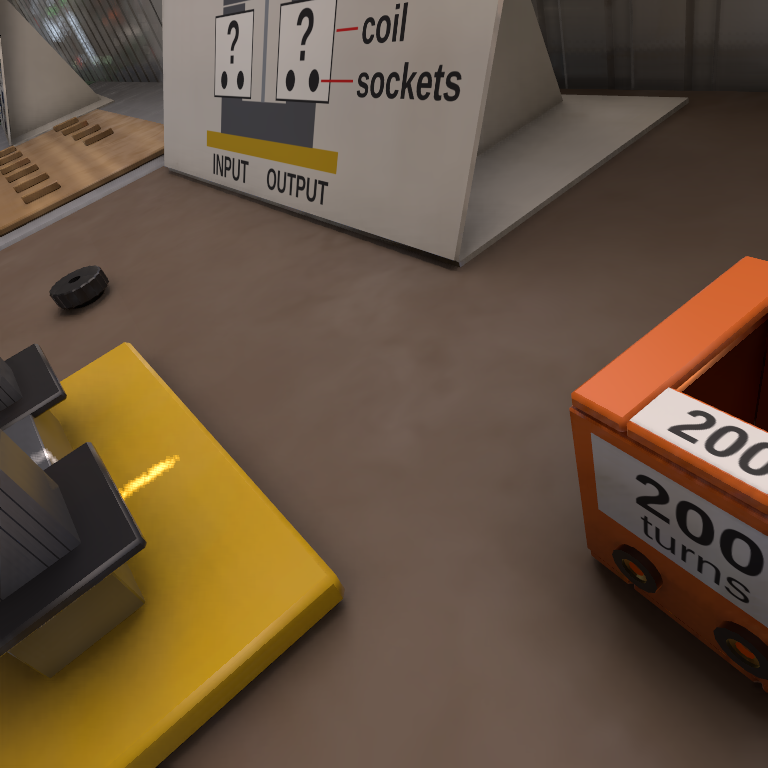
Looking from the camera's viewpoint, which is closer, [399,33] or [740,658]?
[740,658]

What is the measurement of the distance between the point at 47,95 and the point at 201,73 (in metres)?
0.794

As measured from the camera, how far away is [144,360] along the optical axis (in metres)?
0.281

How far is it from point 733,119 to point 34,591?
0.374 m

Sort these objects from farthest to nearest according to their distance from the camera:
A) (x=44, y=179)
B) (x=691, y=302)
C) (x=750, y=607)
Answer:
1. (x=44, y=179)
2. (x=691, y=302)
3. (x=750, y=607)

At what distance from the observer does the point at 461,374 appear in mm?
225

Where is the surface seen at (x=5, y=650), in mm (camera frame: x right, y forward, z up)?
(-87, 134, -61)

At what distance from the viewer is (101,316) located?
0.365m

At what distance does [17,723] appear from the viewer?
0.152 metres

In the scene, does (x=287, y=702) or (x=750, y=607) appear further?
(x=287, y=702)

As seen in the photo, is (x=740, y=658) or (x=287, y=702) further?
(x=287, y=702)

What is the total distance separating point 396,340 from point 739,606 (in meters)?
0.168

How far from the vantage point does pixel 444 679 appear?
14.3cm

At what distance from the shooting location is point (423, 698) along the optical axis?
141 millimetres

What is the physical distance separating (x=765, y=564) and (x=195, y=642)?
5.22 inches

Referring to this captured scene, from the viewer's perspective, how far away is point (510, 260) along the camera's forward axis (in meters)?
0.275

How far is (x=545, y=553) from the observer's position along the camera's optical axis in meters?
0.160

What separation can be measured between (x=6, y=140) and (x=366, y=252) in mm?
1111

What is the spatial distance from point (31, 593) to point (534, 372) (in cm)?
16.7

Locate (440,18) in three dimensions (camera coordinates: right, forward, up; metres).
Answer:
(0.026, 0.265, 0.165)

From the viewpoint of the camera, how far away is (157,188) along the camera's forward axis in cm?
54.6

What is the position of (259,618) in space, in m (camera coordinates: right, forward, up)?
(-0.033, 0.154, -0.062)

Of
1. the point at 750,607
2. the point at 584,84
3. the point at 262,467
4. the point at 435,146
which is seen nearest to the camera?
the point at 750,607
